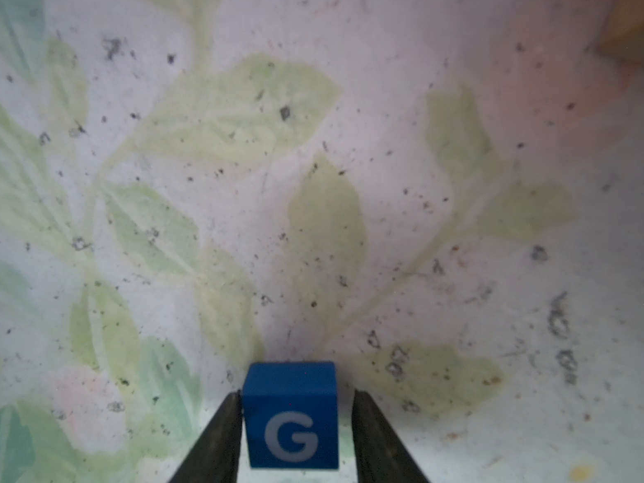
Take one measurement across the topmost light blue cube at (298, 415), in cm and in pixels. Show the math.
Physical size ≈ 2.9 cm
Opposite edges: (244, 417), (337, 415)
Apparent size = sqrt((337 - 244)^2 + (417 - 415)^2) = 93 px
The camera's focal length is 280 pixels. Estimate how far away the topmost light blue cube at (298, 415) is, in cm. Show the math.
Depth = focal length * physical size / apparent size = 280 * 2.9 / 93 = 8.7 cm
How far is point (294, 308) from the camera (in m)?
0.094
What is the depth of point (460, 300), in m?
0.089
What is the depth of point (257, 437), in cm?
8.8
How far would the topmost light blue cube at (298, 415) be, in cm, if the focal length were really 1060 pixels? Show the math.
Depth = focal length * physical size / apparent size = 1060 * 2.9 / 93 = 33.1 cm
